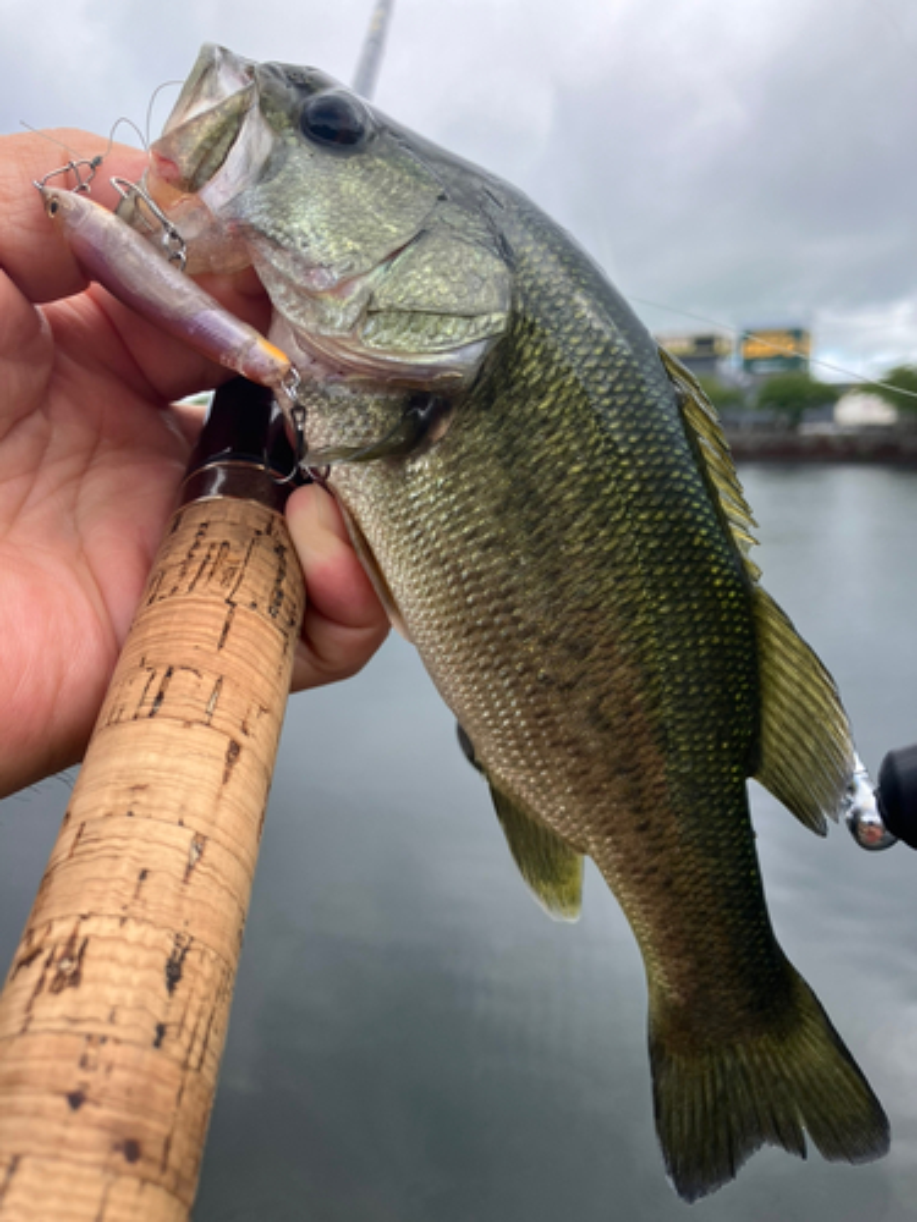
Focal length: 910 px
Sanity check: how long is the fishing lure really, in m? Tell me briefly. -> Estimated 0.060 m.
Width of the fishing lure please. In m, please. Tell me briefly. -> My estimate is 0.012 m.
